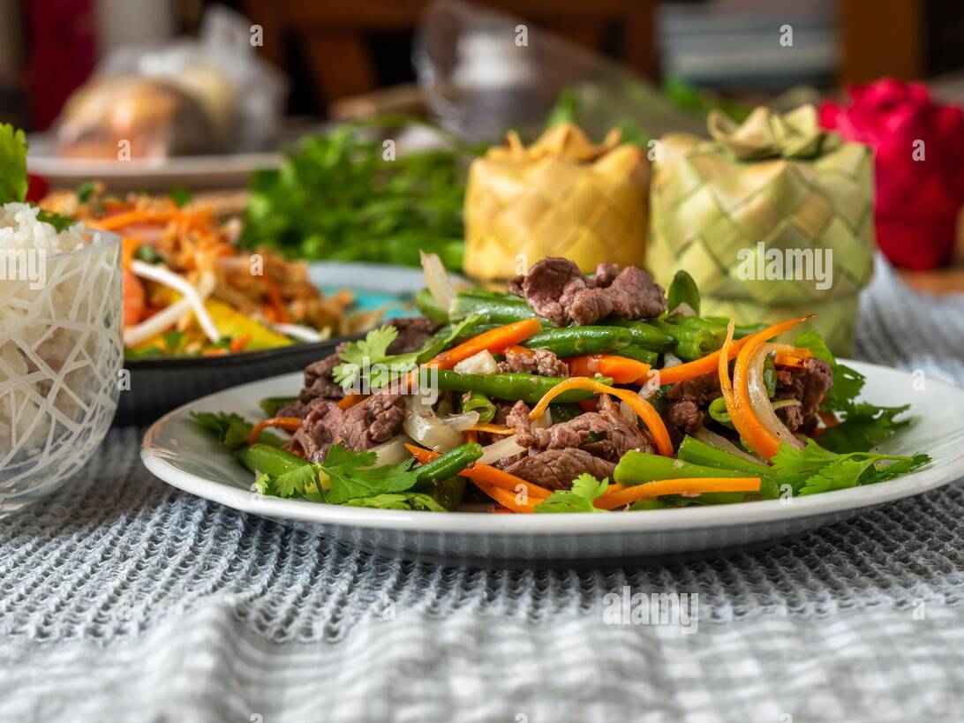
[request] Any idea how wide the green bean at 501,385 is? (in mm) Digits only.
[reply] 7
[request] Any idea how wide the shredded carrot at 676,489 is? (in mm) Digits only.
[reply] 4
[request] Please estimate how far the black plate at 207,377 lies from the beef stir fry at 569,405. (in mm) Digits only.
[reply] 161
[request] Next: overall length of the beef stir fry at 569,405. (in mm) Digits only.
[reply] 200
